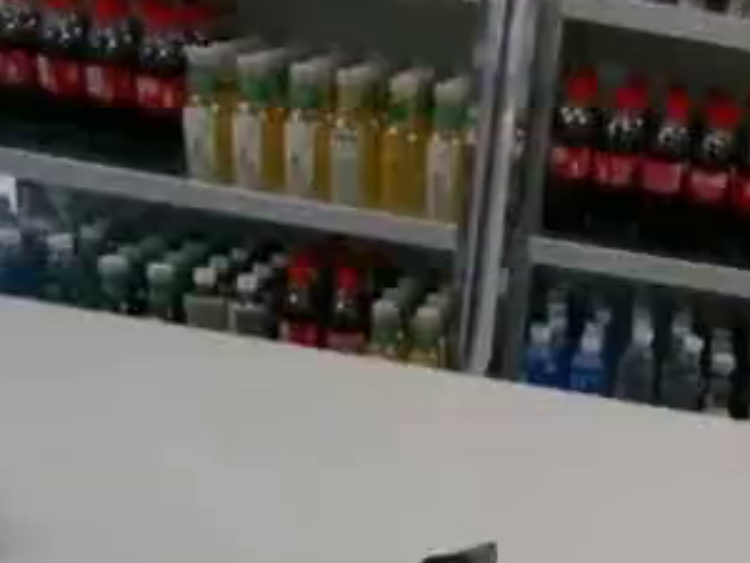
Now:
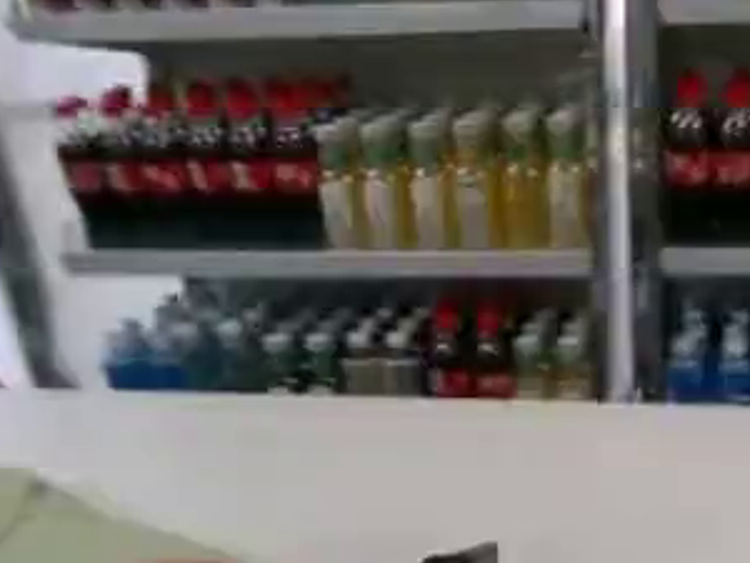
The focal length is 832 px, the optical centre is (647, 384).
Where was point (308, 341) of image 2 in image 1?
[150, 270]
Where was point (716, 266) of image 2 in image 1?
[583, 262]
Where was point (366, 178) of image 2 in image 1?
[236, 111]
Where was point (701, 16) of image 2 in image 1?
[599, 15]
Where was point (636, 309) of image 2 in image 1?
[500, 291]
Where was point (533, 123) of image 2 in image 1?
[422, 88]
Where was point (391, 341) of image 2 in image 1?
[241, 284]
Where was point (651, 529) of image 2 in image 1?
[441, 488]
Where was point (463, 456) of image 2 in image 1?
[270, 397]
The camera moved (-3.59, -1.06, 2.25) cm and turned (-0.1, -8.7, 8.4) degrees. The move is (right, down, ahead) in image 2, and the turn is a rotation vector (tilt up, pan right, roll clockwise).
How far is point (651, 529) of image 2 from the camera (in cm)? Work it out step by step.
Match in image 1: (441, 488)
Lens distortion: small
Corrected for the turn = (441, 488) rotated by (0.1, 8.7, -8.4) degrees = (587, 503)
Disparity in x = 587 - 651 = -64 px
Pixels from centre = 587 - 647 = -60 px
Depth = (focal length · move right - pixels from centre · move ahead) / disparity = (832 · (-3.59) - (-60) · 2.25) / (-64) = (-2986.88 - (-135)) / (-64) = -2851.88 / (-64) = 44.6 cm
